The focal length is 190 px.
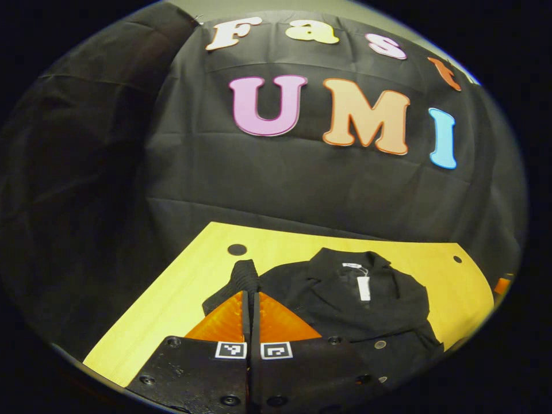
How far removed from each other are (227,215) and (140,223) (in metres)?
0.439

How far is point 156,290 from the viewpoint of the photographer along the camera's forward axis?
0.266 metres

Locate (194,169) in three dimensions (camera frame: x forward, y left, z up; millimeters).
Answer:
(685, 335, 177)

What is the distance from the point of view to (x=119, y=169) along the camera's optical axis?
18.87 inches

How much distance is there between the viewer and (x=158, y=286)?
276mm

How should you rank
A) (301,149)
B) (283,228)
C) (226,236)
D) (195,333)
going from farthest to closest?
(283,228) → (301,149) → (226,236) → (195,333)

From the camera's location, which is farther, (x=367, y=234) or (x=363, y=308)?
(x=367, y=234)

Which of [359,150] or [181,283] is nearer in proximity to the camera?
[181,283]

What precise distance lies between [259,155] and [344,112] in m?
0.358

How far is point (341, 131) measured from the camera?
553 millimetres

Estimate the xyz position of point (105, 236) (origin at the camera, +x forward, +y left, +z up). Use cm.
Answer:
(42.7, 59.9, -11.8)

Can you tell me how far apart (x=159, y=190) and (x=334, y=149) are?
2.544 feet

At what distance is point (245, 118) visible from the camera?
604 mm

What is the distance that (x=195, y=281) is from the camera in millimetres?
314

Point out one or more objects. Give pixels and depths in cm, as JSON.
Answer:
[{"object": "worktop", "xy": [161, 299], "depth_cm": 24.8}, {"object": "garment", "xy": [346, 299], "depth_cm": 28.6}]

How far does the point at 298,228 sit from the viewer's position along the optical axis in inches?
28.49

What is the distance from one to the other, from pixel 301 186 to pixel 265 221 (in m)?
0.215

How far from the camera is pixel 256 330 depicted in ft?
0.251
